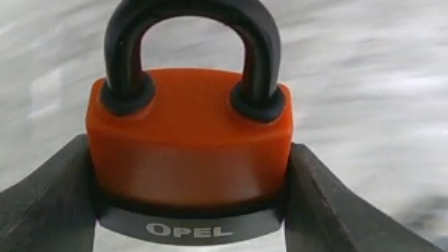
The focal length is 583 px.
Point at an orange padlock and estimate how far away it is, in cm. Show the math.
Position in the image: (190, 139)
Edges: (86, 110), (293, 110)
Span in the image = 293 − 86 = 207 px
Real span ≈ 4.3 cm
Distance = focal length × real span ÷ span in the image = 583 × 4.3 ÷ 207 = 12.1 cm
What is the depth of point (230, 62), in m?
0.28
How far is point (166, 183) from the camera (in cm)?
12.1
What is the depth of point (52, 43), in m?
0.24
